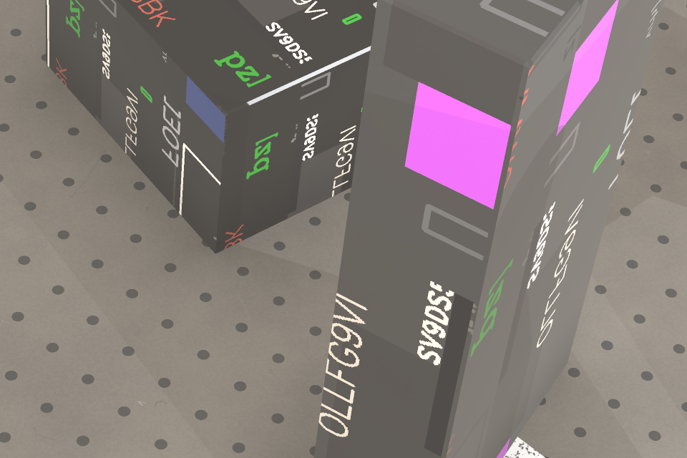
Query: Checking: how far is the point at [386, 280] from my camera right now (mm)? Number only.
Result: 521
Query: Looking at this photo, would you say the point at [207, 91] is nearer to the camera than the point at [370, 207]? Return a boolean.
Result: False
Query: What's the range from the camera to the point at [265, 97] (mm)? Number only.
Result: 630
